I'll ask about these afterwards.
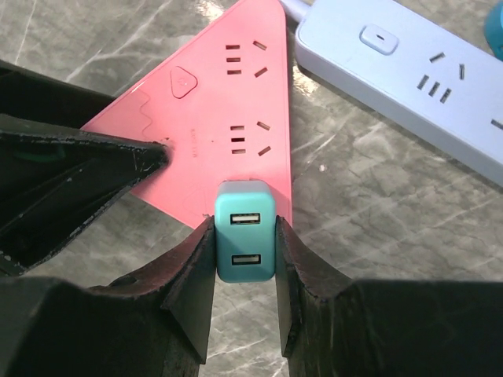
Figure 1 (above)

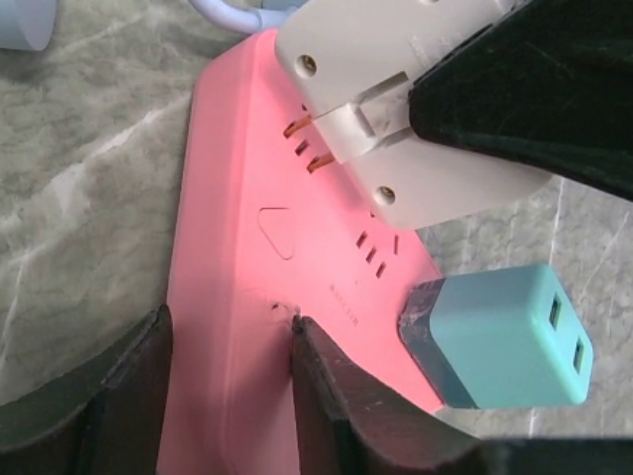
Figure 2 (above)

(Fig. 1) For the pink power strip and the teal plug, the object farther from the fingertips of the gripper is the pink power strip.
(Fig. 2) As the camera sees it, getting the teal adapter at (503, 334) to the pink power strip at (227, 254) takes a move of 7.7 centimetres to the left, 2.3 centimetres up and 1.5 centimetres back.
